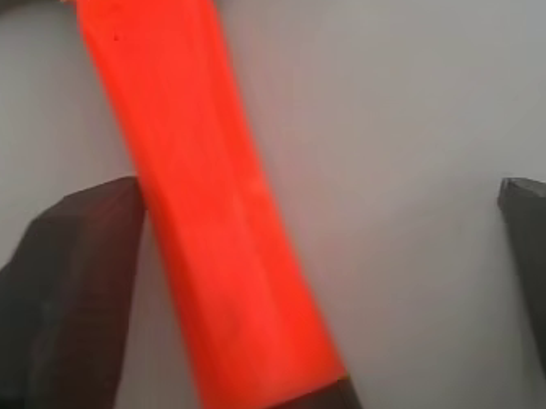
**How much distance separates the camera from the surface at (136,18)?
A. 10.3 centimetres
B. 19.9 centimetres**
A

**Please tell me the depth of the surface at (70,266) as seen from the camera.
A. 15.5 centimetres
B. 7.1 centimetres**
B

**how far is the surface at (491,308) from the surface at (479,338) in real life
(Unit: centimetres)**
0.5 centimetres

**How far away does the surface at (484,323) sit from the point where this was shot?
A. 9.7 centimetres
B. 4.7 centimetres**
A

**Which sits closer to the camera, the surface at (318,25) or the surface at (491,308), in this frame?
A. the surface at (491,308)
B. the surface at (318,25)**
A

